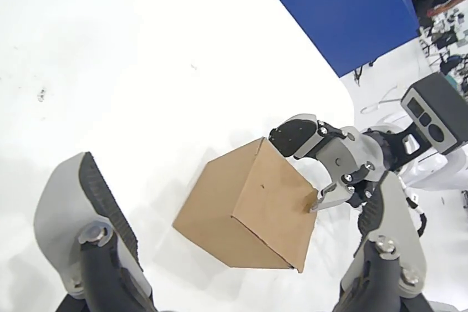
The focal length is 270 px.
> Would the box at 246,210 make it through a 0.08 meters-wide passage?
nope
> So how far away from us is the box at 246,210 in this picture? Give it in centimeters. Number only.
19.4
